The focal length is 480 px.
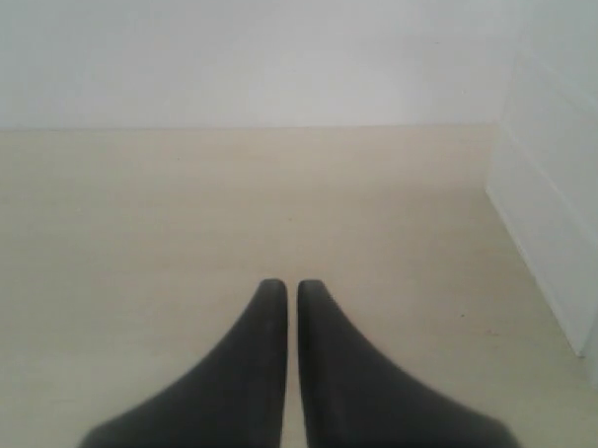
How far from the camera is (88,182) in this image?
0.420 meters

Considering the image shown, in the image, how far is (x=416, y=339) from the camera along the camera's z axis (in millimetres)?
278

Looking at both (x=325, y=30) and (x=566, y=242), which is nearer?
(x=566, y=242)

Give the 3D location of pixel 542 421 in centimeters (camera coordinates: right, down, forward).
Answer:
(11.5, 9.4, 23.9)

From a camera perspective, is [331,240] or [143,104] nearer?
[331,240]

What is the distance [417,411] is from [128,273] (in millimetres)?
289

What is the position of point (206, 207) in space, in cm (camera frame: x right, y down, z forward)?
(-7.4, -1.3, 38.7)

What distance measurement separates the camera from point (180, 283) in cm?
31.5

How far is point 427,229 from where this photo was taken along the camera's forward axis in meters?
0.364

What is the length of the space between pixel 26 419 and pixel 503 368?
24.1cm

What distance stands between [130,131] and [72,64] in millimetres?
82

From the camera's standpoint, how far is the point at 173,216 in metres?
0.377

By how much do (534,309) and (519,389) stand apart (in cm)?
6.3

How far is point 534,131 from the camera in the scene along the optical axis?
0.322 meters

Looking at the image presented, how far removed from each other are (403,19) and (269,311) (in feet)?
1.357

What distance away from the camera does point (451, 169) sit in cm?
44.2

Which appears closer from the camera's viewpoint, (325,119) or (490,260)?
(490,260)

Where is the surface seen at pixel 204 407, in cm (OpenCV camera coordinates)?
(-1.2, 2.3, 6.3)

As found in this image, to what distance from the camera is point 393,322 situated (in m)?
0.289

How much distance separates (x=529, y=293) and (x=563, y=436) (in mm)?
97

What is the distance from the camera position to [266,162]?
1.481ft
